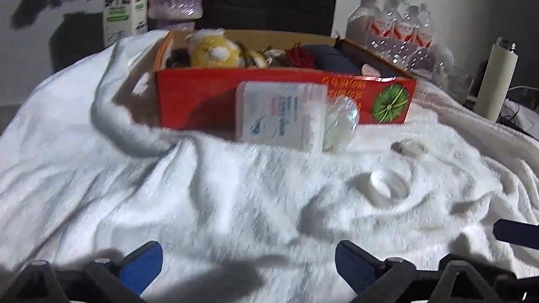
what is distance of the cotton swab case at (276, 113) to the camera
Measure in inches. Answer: It's 9.9 in away.
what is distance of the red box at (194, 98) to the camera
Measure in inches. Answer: It's 11.3 in away.
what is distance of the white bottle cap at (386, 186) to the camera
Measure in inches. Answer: It's 9.9 in away.
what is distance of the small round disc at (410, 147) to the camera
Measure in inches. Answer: It's 12.2 in away.
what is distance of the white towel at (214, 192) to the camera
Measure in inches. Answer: It's 8.7 in away.
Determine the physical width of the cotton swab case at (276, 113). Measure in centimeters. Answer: My estimate is 5.7 cm.
